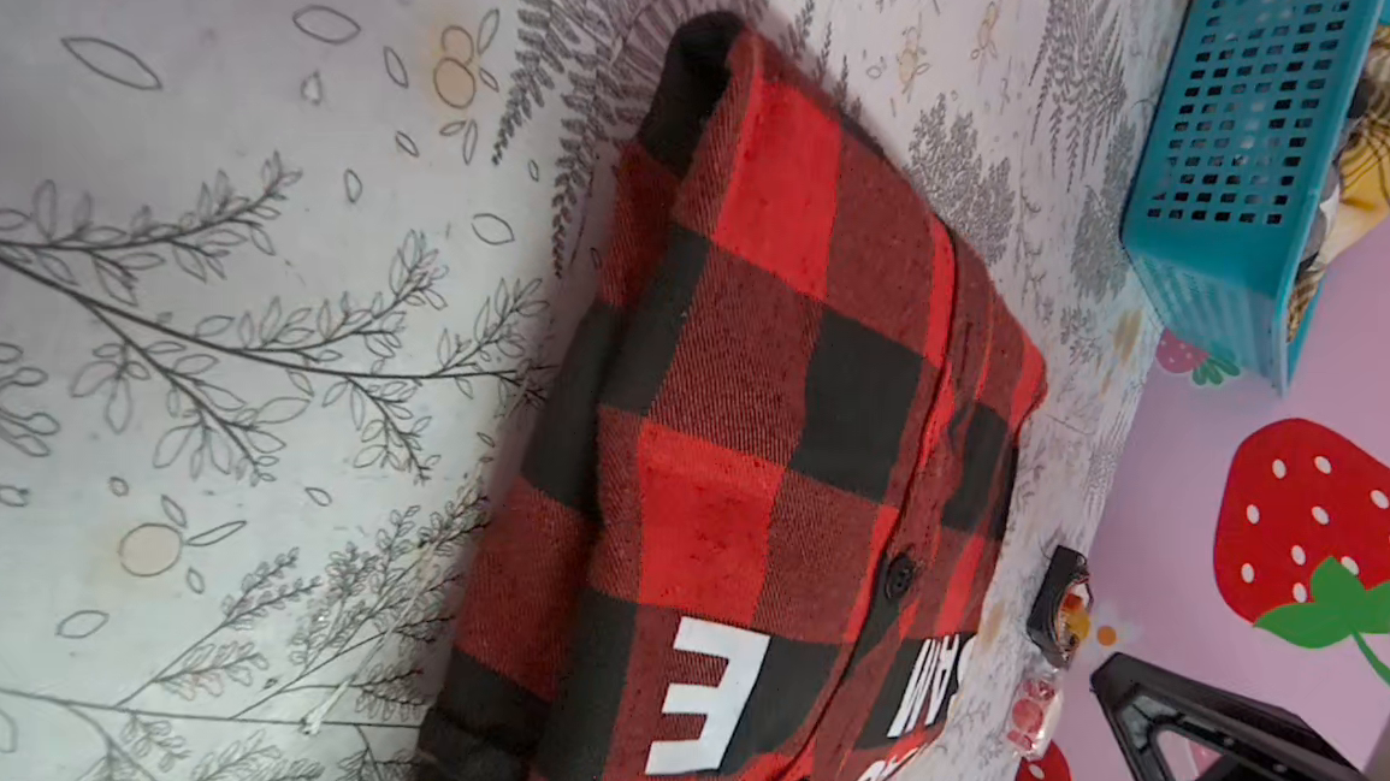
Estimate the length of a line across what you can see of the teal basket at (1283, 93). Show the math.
Real size: about 10.3 cm
Endpoints: (1173, 61), (1347, 112)
Size in pixels = sqrt((1347 - 1173)^2 + (112 - 61)^2) = 181 px
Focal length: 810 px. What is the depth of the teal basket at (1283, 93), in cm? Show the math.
Depth = focal length * real size / size in pixels = 810 * 10.3 / 181 = 46.1 cm
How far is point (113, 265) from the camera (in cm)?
12.0
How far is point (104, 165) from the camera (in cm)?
11.6
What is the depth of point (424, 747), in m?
0.17
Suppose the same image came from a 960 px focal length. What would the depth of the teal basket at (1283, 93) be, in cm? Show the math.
Depth = focal length * real size / size in pixels = 960 * 10.3 / 181 = 54.6 cm
